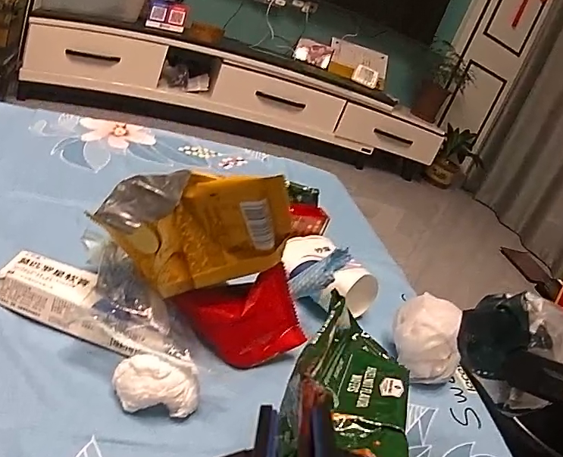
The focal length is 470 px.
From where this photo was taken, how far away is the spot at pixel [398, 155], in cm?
233.5
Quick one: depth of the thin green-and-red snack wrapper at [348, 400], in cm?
13.2
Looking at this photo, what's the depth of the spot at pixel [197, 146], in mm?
665
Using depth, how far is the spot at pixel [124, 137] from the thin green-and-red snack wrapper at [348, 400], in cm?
56.4
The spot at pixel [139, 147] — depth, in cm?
59.8
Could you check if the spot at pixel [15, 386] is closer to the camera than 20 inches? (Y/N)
Y
